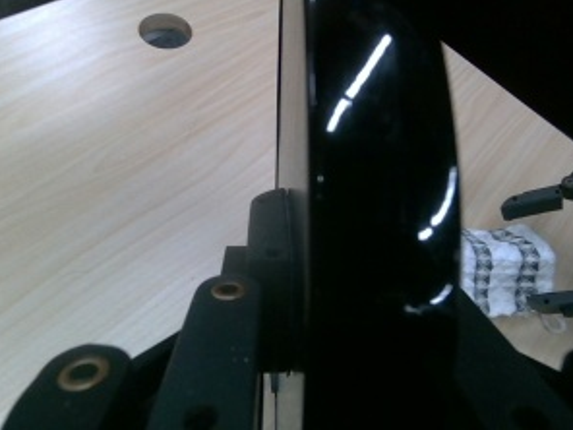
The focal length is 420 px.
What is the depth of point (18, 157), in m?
0.302
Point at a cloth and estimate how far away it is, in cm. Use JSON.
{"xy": [508, 264], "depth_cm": 29.7}
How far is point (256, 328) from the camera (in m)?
0.067
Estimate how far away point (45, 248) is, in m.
0.275
